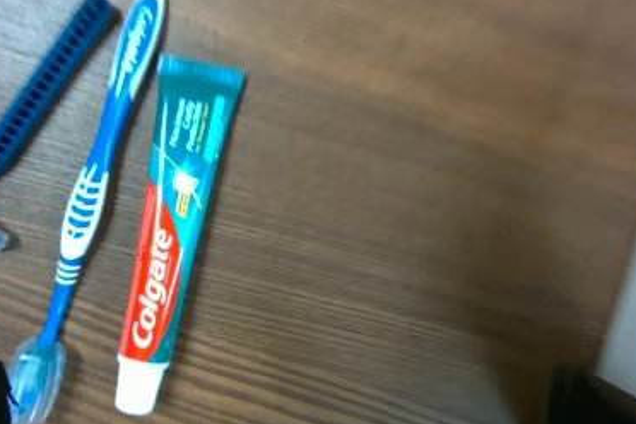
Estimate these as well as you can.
- Is the gripper pointing at the blue toothbrush located at (96, 192) tightly enough, meaning within 2in? (Y/N)
- N
- How far must the end effector move forward until its tips are level with the toothpaste tube located at (173, 226)? (in inches)
- 4.7in
- In 3D, how far are the fingertips from the blue razor located at (12, 123)? (in inches)
- 6.9in
- How far forward along the gripper's pointing direction does the blue toothbrush located at (96, 192) sit relative to the gripper's fingertips? (in inches)
- 5.1in
- Operator question: is the toothpaste tube located at (173, 226) to the gripper's left in this view? (Y/N)
- Y
